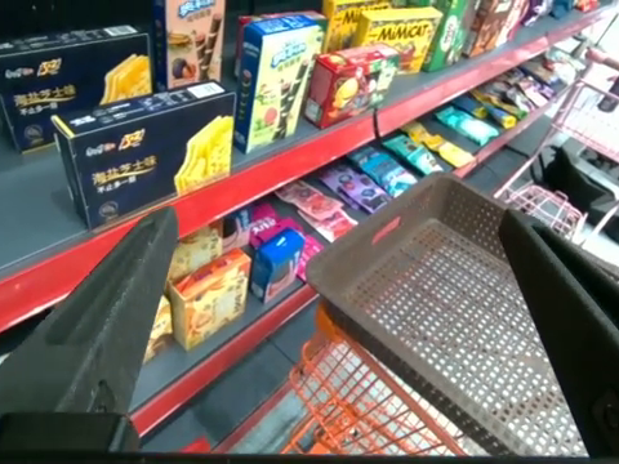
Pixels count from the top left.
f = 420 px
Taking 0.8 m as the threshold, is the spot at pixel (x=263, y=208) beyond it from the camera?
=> Yes.
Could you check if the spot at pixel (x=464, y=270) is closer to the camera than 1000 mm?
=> Yes.
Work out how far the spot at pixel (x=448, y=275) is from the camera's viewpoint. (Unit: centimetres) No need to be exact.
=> 66 cm.
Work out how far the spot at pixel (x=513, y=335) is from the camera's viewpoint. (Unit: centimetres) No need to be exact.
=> Somewhere near 60 cm.
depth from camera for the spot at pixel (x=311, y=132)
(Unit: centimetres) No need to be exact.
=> 61 cm, roughly.
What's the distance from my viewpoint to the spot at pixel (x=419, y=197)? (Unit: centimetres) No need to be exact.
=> Estimated at 68 cm.
